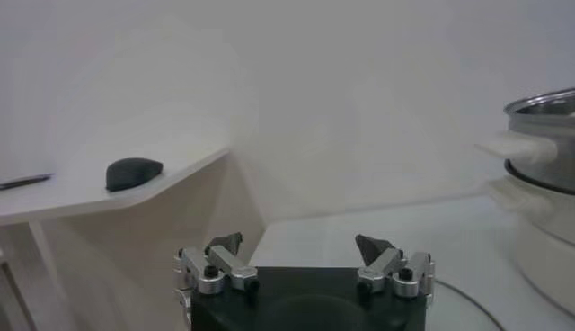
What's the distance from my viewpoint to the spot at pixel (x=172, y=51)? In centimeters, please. 66.2cm
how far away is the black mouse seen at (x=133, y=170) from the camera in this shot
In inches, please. 17.4in
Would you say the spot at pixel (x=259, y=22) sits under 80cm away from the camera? yes
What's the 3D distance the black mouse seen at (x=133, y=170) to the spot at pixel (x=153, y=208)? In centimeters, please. 37.5cm
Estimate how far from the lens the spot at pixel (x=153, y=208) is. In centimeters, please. 77.9cm
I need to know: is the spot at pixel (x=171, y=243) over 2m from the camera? no
